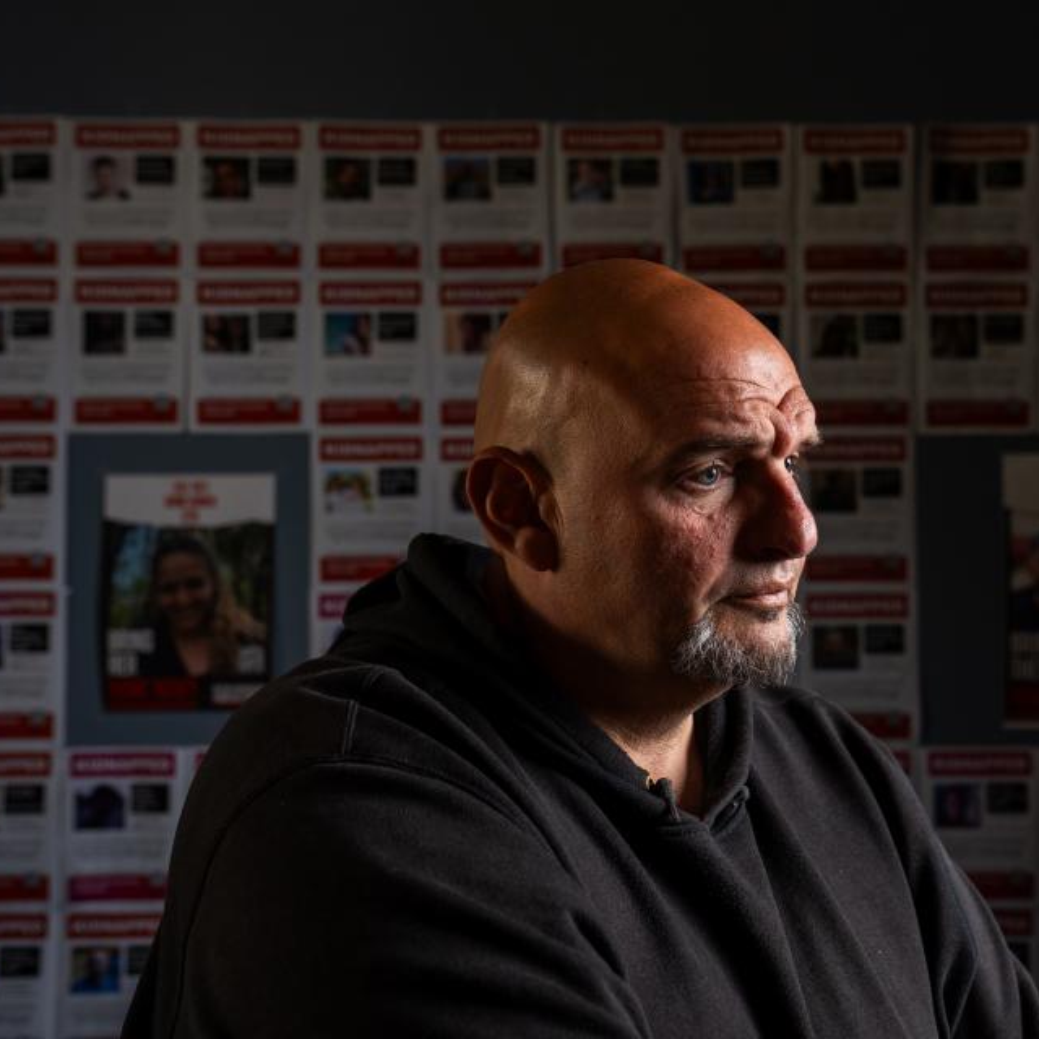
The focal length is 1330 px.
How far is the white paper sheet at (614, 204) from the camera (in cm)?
219.5
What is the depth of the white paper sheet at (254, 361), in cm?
218.9
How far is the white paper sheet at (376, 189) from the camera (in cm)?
219.3
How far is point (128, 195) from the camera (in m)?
2.180
